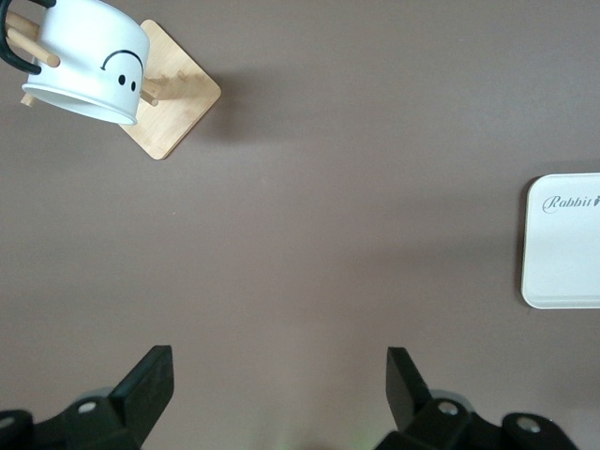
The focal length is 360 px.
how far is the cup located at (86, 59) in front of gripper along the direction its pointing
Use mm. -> 163 millimeters
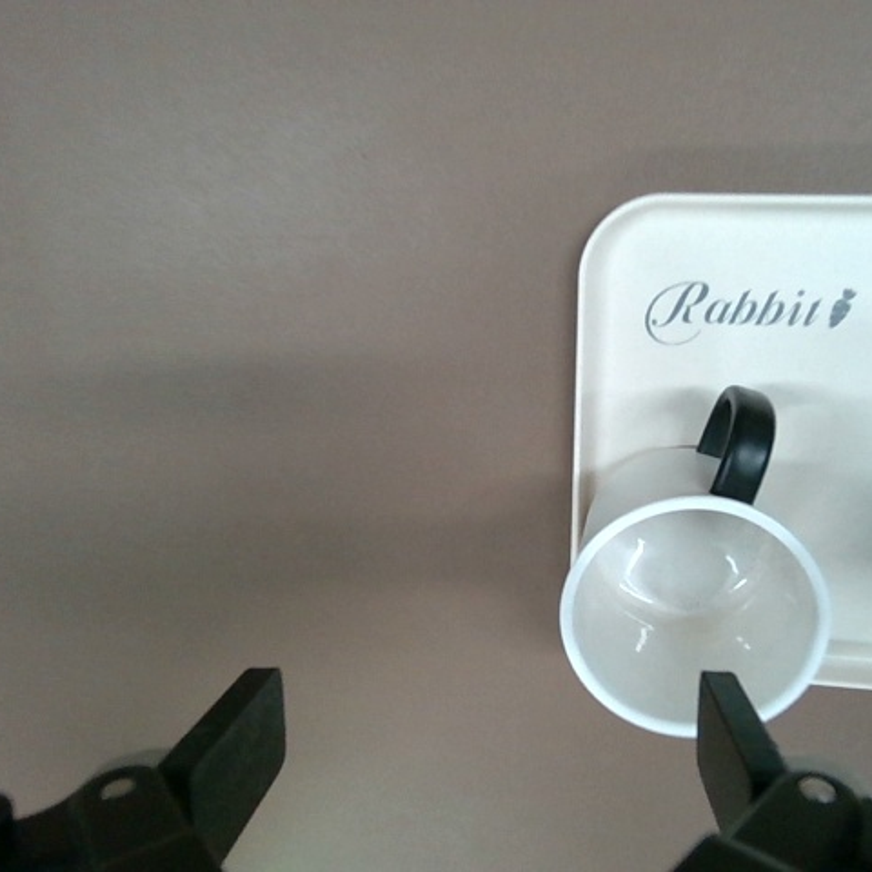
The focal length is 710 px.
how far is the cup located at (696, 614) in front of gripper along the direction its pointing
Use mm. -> 174 millimeters
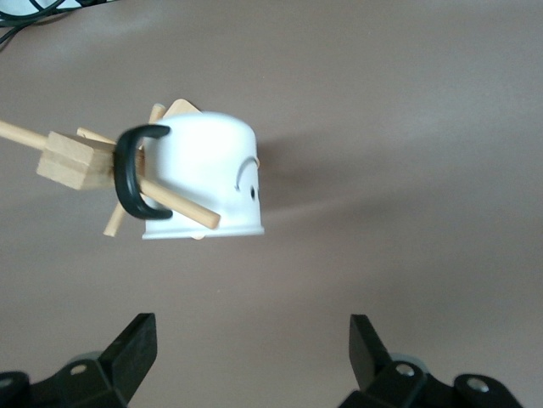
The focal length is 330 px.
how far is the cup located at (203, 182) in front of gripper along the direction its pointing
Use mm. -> 73 millimeters
